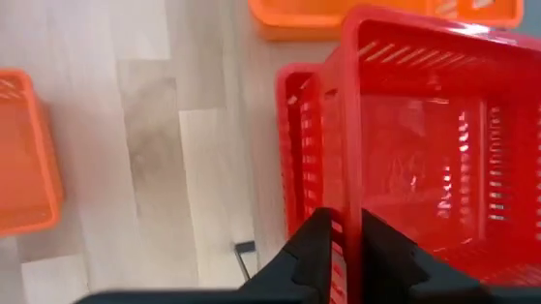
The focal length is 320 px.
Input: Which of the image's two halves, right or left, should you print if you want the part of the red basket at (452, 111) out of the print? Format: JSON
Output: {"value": "left"}
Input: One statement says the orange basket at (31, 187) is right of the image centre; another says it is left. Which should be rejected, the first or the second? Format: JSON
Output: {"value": "the first"}
